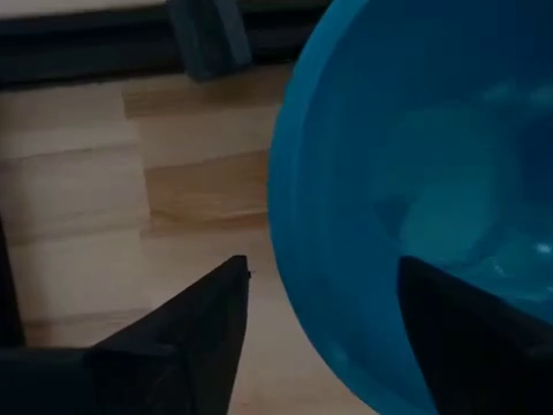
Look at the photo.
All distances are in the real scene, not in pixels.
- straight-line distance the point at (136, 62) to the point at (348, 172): 9.0 cm
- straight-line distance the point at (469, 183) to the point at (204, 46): 11.0 cm
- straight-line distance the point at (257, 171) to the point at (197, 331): 10.1 cm
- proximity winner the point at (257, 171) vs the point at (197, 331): The point at (197, 331)
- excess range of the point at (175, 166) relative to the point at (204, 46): 2.8 cm
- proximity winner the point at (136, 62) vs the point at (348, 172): The point at (348, 172)
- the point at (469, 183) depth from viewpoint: 14.0 cm
